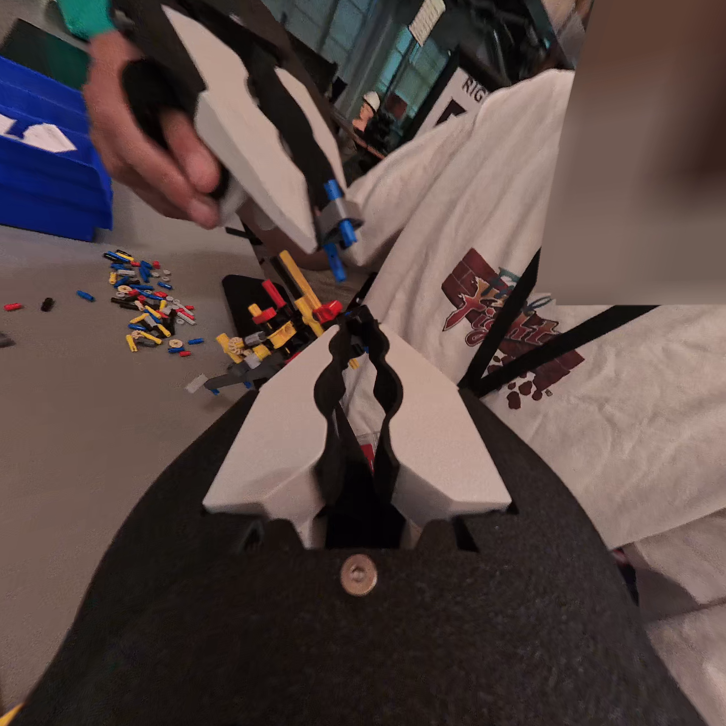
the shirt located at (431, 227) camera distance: 36 centimetres
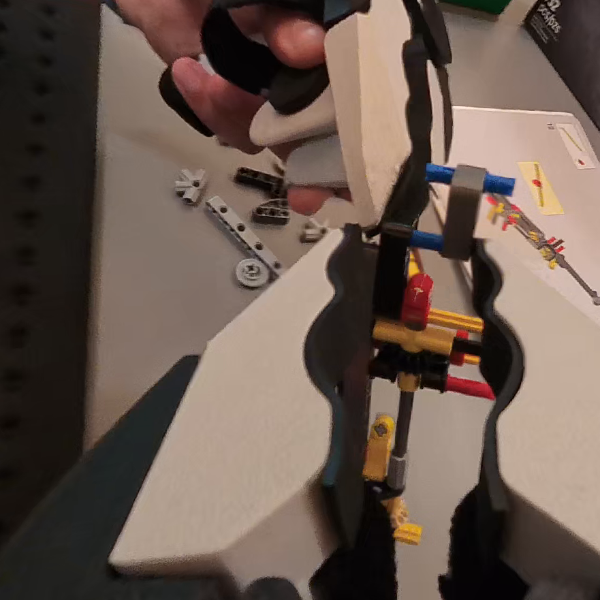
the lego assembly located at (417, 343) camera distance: 15 centimetres
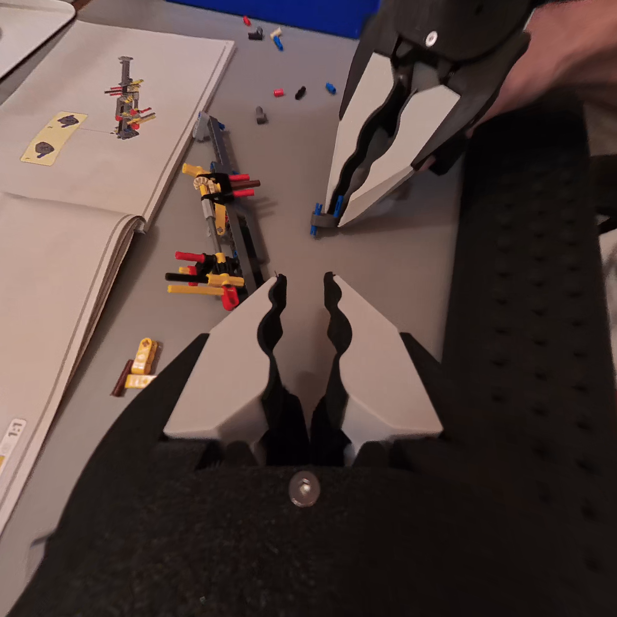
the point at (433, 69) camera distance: 16 centimetres
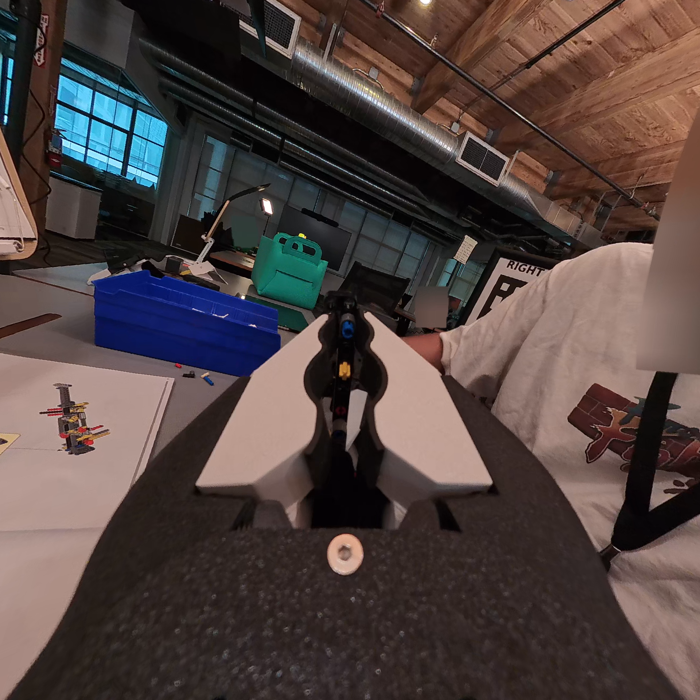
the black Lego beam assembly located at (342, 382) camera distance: 13 centimetres
